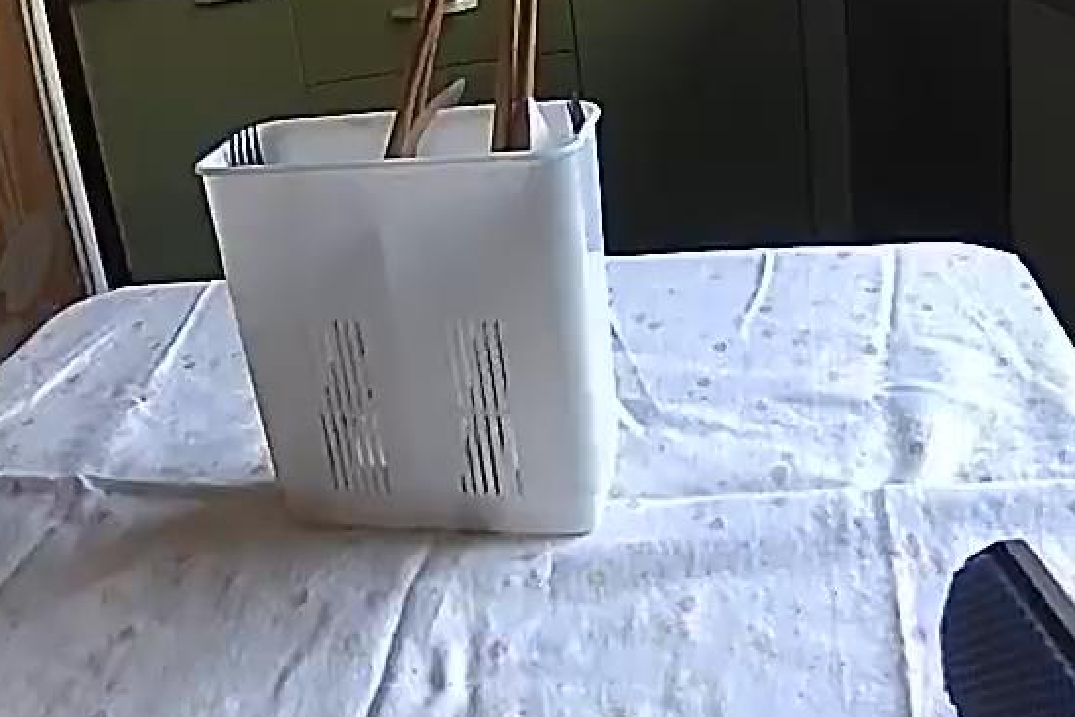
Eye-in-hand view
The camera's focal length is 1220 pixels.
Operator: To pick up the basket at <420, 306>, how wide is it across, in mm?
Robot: Around 142 mm, I'd say.
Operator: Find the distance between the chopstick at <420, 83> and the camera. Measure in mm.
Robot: Looks like 464 mm.
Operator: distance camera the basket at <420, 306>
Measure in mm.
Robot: Roughly 438 mm from the viewpoint.
